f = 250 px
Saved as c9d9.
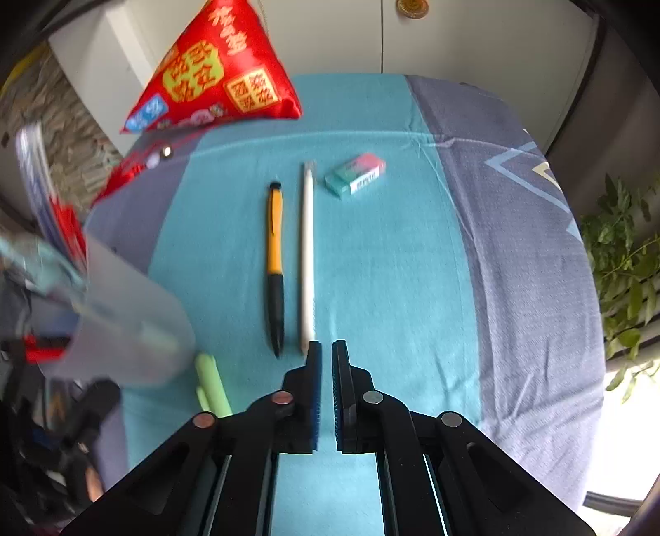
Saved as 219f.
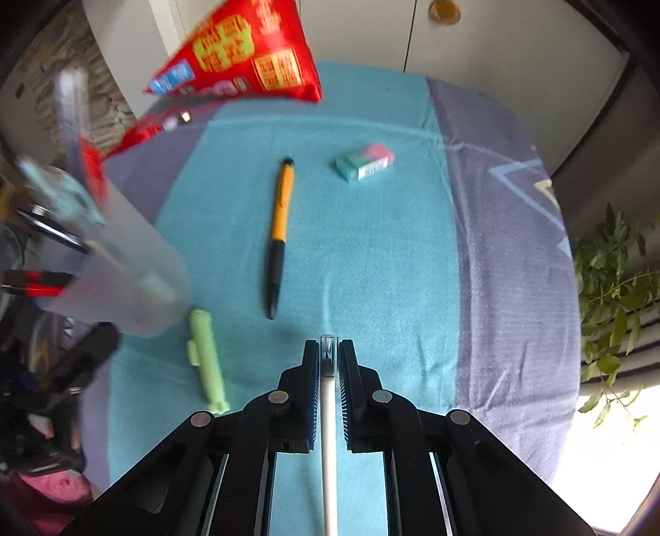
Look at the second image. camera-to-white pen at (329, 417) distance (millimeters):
115
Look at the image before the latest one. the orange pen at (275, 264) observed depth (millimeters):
165
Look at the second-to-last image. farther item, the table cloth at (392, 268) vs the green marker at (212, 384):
table cloth
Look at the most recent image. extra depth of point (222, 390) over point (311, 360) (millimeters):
35
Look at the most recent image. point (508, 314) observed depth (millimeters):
154
